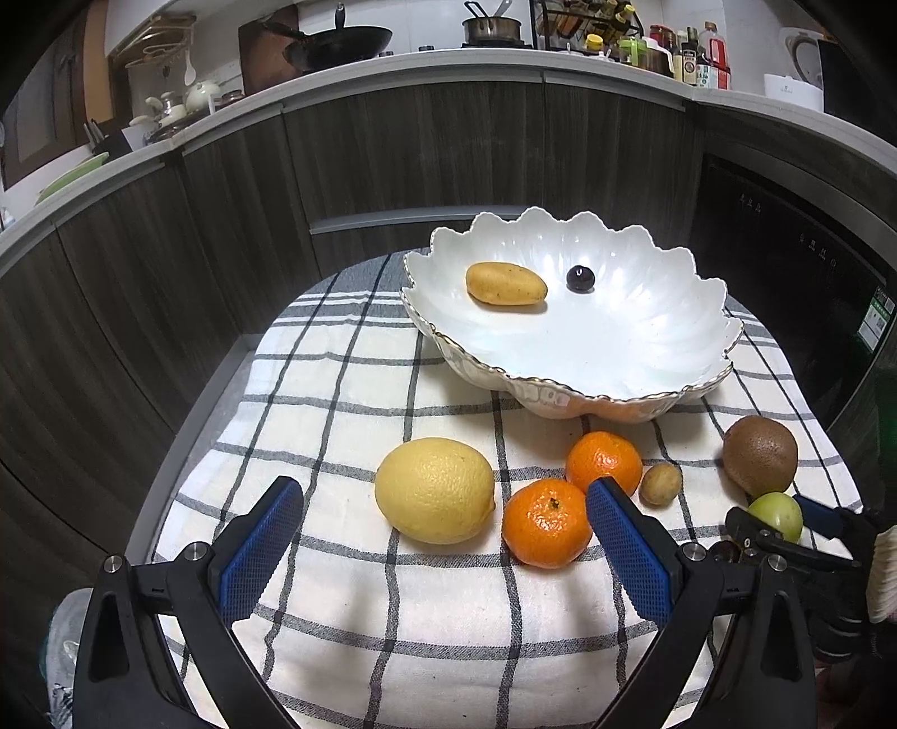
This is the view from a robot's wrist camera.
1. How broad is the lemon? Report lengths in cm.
~5.8 centimetres
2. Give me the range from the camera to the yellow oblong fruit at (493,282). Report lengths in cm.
~29.6 centimetres
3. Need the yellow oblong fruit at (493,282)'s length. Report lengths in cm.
~7.2 centimetres
